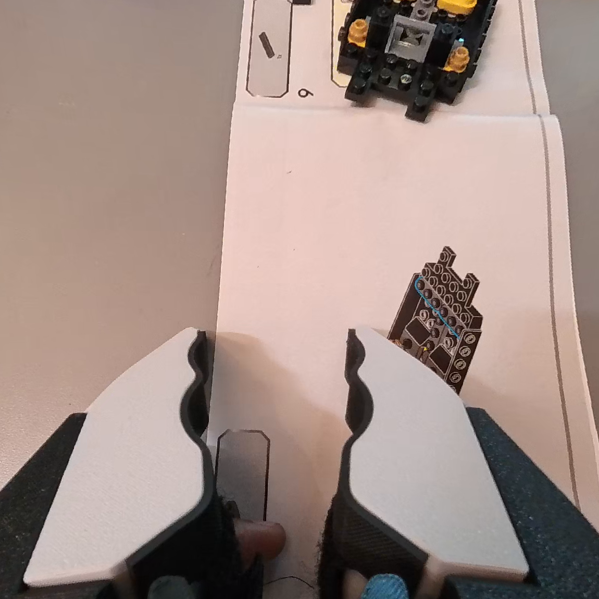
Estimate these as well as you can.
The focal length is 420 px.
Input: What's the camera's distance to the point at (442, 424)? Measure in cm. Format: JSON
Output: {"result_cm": 8.6}
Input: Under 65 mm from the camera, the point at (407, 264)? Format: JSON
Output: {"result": false}
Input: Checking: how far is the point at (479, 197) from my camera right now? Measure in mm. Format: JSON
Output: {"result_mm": 173}
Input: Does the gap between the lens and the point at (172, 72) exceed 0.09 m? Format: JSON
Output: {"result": true}
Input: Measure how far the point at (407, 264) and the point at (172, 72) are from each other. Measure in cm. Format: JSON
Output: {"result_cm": 12.9}
